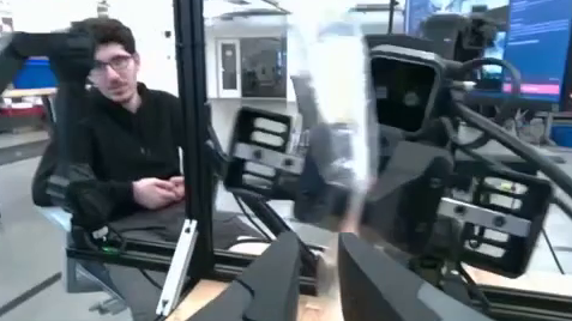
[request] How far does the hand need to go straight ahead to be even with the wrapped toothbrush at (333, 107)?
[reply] Roughly 4.6 centimeters.
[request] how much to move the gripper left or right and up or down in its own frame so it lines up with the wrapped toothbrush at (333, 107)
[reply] Right 0.9 centimeters, up 3.1 centimeters.
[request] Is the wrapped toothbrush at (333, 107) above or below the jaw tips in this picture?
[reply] Above.
